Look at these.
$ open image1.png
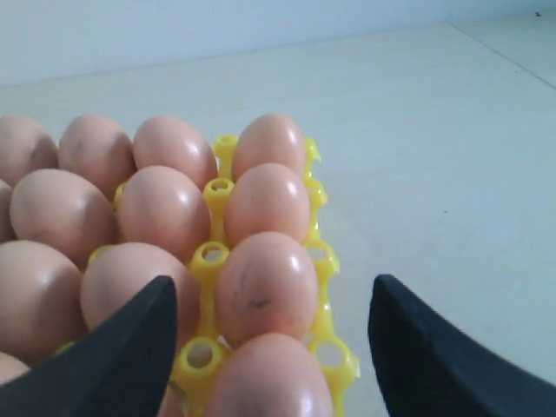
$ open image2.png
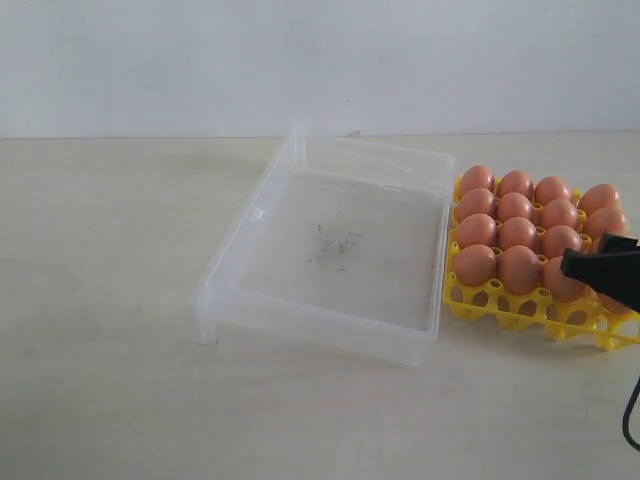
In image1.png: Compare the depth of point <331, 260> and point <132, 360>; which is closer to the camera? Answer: point <132, 360>
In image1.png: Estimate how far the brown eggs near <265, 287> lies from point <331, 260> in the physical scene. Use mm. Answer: 51 mm
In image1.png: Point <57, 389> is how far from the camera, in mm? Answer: 66 mm
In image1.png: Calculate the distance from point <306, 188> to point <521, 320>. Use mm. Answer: 134 mm
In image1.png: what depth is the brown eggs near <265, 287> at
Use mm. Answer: 163 mm
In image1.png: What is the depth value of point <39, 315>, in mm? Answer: 167 mm
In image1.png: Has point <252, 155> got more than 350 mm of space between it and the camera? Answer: no
